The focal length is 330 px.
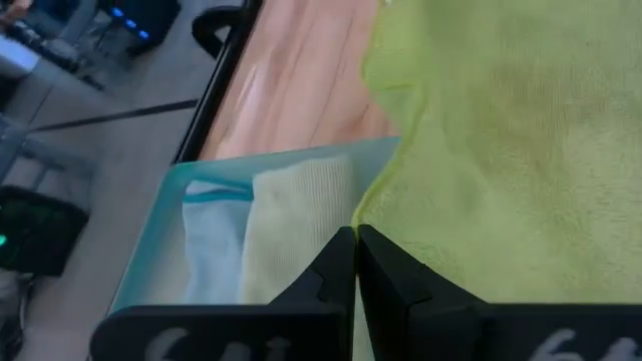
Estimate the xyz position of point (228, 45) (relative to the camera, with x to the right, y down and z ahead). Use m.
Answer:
(-0.134, -0.194, 0.453)

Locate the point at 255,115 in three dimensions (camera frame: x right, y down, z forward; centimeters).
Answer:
(-8.0, -8.0, 38.1)

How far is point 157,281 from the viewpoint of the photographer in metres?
0.30

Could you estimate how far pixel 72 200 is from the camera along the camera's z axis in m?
2.45

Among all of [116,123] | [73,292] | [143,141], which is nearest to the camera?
[73,292]

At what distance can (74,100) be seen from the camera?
11.277 ft

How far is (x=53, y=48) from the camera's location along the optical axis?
278.7cm

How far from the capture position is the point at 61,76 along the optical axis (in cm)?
376.6

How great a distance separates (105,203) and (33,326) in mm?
875

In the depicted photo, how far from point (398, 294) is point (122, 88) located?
353.9 centimetres

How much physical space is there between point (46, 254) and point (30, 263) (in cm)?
9.0

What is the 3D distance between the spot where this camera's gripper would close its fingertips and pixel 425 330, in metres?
0.06

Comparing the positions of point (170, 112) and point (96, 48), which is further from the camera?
point (96, 48)

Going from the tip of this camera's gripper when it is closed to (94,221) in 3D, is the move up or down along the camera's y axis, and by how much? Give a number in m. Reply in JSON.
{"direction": "down", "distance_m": 0.240}

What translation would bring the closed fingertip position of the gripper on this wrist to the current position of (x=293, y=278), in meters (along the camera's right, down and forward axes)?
(-0.030, 0.044, 0.107)

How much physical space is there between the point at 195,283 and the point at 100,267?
2124mm

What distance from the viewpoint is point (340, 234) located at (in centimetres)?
9.7

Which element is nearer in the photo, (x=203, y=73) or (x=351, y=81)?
(x=351, y=81)

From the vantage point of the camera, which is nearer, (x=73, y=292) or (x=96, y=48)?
(x=73, y=292)

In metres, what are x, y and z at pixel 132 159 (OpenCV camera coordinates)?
(-1.365, -0.170, 2.305)

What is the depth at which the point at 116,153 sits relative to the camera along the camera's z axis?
8.110 ft

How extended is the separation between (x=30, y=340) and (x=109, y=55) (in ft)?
7.94

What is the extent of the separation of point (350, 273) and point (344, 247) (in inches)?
0.60

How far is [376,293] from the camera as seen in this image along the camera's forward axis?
0.08 metres

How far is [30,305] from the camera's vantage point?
2.20 meters

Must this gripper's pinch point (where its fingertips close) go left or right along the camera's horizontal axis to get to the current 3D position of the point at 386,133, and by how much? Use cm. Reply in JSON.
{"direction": "right", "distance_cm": 4.4}

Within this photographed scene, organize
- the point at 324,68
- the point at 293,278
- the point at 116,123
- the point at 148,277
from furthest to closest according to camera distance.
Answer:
the point at 116,123 → the point at 324,68 → the point at 148,277 → the point at 293,278
